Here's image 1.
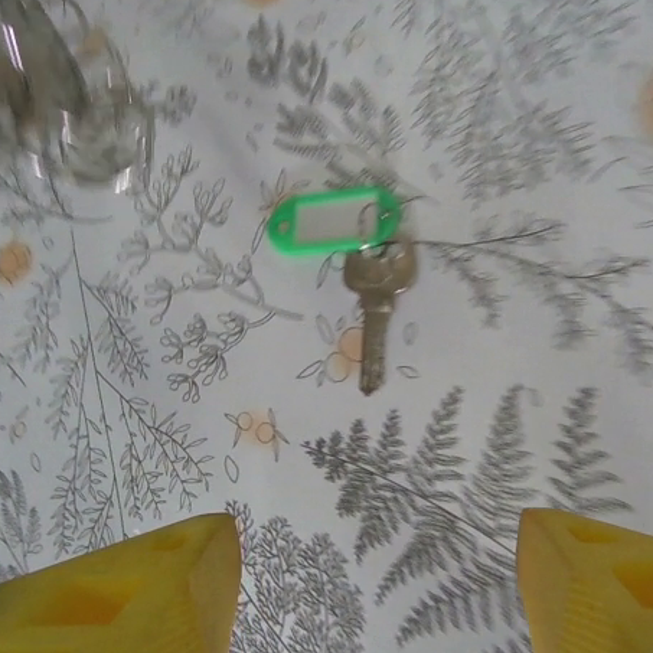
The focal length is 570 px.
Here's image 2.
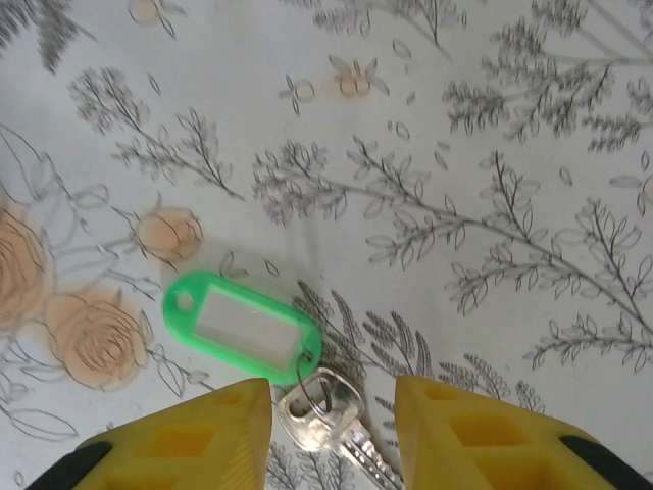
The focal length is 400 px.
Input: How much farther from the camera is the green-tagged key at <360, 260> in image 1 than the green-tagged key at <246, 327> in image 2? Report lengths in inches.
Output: 2.8 inches
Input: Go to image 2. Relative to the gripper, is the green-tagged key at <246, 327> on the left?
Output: Yep
